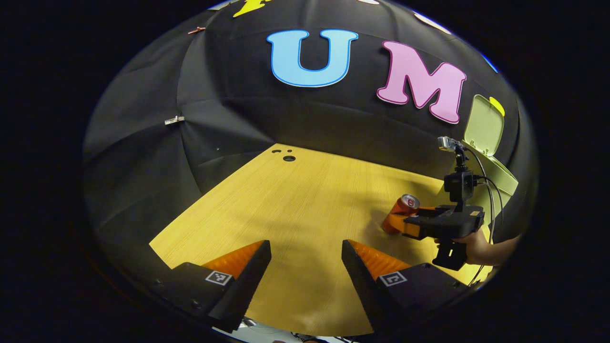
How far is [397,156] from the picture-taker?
55.4 centimetres

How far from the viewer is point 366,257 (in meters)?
0.107

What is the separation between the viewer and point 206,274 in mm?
64

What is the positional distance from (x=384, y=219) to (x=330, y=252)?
0.585 feet

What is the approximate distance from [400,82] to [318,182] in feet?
1.637

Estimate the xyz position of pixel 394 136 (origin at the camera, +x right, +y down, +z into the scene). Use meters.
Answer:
(0.340, -0.169, 0.498)

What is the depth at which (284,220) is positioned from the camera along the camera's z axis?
35.1cm

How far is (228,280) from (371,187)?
20.38 inches

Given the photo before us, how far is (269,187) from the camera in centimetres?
46.0

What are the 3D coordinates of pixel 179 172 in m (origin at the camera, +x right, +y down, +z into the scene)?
(-0.595, -0.014, 0.541)

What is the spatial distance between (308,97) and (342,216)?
467 millimetres

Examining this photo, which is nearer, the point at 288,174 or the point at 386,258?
the point at 386,258

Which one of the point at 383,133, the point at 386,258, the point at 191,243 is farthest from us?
the point at 383,133

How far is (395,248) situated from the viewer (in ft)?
0.931

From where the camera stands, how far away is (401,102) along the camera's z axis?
15.53 inches

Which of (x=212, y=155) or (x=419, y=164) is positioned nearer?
(x=419, y=164)

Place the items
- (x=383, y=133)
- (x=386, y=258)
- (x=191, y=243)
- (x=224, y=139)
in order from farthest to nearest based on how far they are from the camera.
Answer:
(x=224, y=139), (x=383, y=133), (x=191, y=243), (x=386, y=258)

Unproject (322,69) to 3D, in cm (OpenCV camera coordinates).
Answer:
(5.7, -40.4, 39.3)

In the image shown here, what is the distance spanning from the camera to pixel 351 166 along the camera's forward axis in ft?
2.040

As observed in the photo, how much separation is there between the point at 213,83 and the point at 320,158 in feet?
2.107

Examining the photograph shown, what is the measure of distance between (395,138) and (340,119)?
0.227 meters

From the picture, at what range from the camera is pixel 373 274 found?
8.1 cm

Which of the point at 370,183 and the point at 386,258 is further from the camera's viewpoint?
the point at 370,183
